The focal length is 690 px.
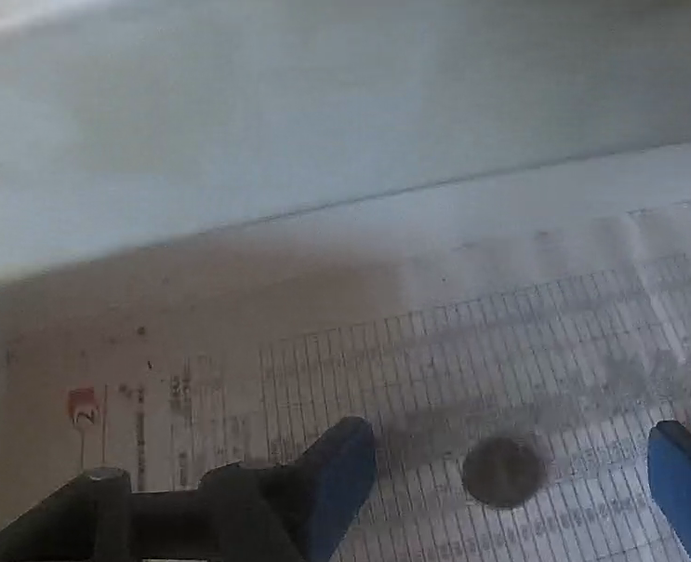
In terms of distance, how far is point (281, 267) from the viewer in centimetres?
19.8

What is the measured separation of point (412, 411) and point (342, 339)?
0.029 m

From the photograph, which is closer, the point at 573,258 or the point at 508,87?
the point at 508,87

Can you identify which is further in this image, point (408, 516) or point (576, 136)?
point (408, 516)

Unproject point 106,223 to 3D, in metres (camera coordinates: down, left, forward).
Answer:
(-0.006, 0.025, 0.070)

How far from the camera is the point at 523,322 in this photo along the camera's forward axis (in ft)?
0.595

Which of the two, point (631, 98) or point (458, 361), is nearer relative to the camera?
point (631, 98)

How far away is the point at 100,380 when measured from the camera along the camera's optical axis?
195mm

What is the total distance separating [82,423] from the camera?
18.8cm

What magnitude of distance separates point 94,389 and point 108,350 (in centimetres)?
1.3

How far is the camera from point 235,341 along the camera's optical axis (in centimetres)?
19.4

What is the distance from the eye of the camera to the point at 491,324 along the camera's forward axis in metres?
0.183

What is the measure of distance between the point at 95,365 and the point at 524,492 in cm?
12.7

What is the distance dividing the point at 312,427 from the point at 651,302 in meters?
0.097

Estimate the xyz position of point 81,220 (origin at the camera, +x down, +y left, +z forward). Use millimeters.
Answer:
(-6, 28, 69)

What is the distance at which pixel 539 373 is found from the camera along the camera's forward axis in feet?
0.563

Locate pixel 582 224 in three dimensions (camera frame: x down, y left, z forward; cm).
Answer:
(-1.7, -7.0, 19.6)

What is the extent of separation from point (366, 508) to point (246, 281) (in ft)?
0.245

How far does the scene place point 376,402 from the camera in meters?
0.176

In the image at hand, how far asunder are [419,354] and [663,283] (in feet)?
0.235

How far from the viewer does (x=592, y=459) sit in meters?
0.156
